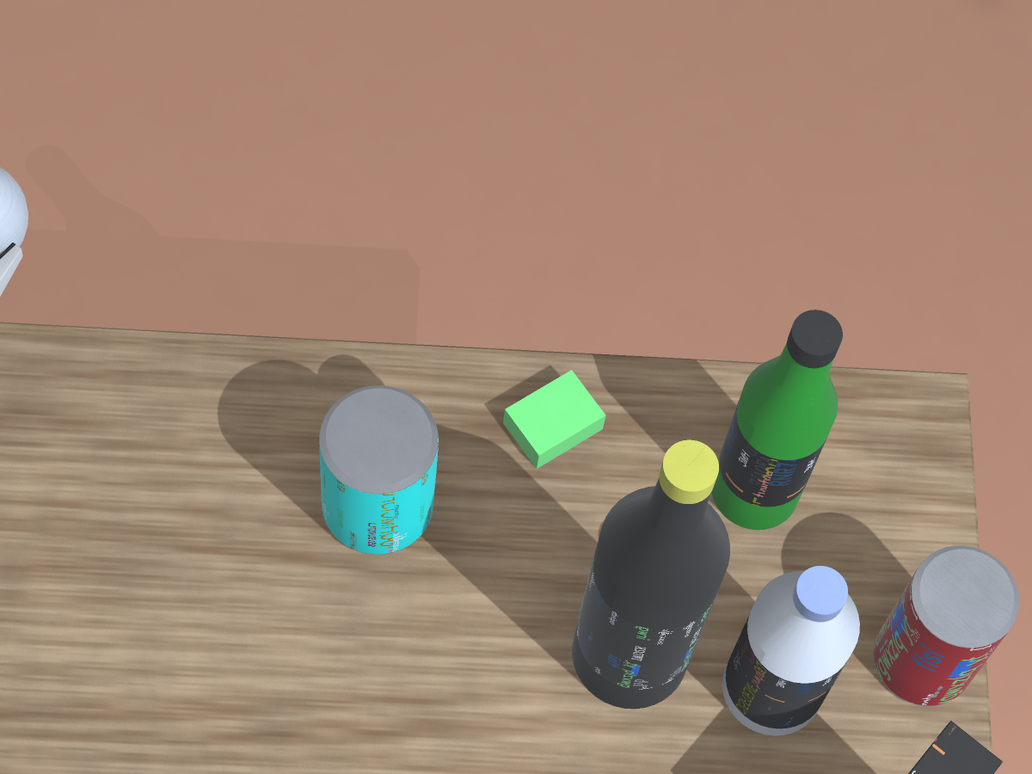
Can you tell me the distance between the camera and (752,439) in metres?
1.423

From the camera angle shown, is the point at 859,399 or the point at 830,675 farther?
the point at 859,399

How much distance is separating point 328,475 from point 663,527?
25.8cm

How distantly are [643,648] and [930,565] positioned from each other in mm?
185

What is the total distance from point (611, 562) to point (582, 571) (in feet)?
0.674

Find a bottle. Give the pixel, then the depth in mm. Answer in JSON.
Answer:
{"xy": [791, 650], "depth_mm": 1351}

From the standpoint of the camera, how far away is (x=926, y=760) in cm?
129.7

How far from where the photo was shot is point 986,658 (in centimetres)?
141.7

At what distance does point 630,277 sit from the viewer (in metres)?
2.689

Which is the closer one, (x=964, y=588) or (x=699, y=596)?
(x=699, y=596)

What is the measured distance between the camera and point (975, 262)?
2.727 metres

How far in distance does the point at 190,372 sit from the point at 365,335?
1.081 metres

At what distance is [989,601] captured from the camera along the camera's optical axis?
138.7 cm

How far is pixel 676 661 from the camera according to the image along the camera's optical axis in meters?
1.403

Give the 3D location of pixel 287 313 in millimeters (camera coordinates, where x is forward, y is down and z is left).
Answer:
(2640, -85, 263)

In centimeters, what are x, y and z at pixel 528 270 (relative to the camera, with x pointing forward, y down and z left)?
(268.5, -13.6, -1.5)

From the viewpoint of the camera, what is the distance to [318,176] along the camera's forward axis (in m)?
2.722

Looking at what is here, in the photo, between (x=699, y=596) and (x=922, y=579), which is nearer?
(x=699, y=596)
